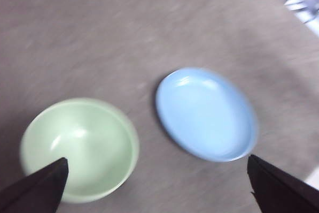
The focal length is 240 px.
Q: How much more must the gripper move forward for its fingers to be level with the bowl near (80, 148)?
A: about 204 mm
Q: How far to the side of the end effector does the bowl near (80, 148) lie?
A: 115 mm left
